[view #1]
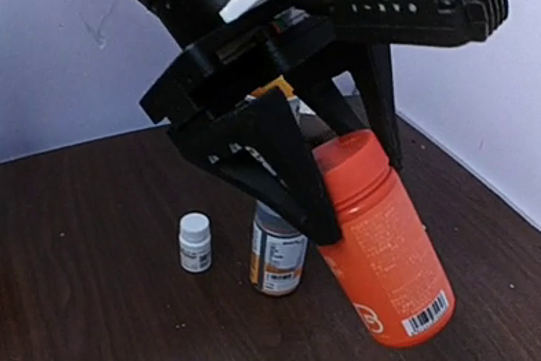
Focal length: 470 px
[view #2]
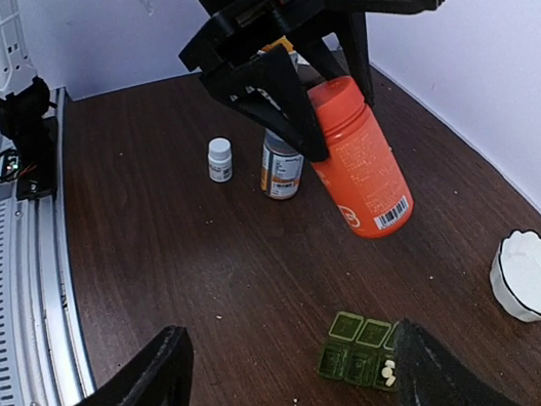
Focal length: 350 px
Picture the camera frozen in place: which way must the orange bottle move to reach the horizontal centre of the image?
left
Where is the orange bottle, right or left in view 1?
right
